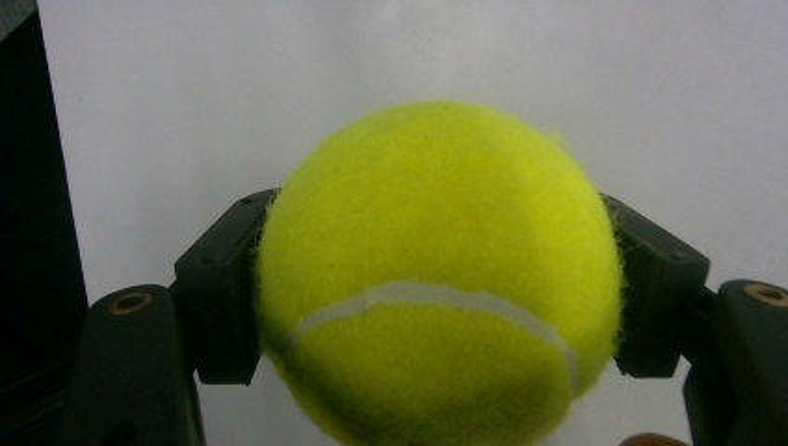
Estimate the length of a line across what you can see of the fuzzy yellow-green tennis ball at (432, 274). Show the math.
True span: about 6.5 cm
Endpoints: (259, 274), (619, 274)
Apparent span = 619 - 259 = 360 px
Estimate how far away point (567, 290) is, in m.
0.063
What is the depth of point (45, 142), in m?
0.254
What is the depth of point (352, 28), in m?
0.143
